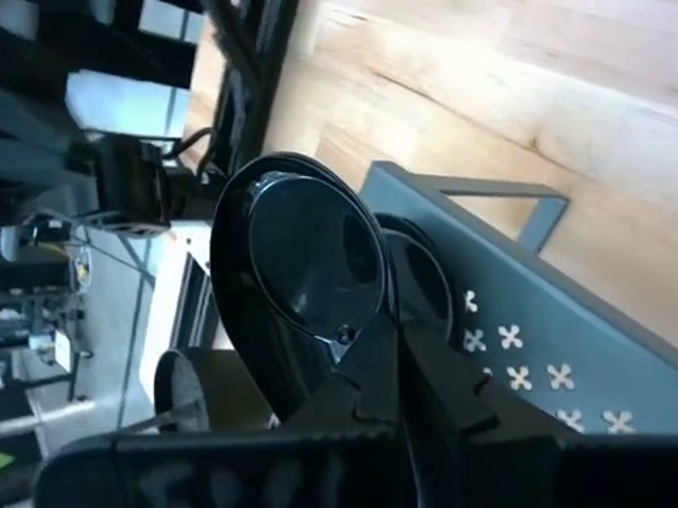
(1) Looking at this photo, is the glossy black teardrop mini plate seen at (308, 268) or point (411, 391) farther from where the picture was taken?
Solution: That's the glossy black teardrop mini plate seen at (308, 268).
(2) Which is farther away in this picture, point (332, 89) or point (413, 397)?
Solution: My answer is point (332, 89).
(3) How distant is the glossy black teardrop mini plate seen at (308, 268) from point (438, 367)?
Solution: They're about 0.074 m apart.
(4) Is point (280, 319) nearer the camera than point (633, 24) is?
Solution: Yes.
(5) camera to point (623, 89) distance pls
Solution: Looks like 0.235 m.
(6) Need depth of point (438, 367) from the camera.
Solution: Looks like 0.078 m.
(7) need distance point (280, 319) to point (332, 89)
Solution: I'd say 0.314 m.
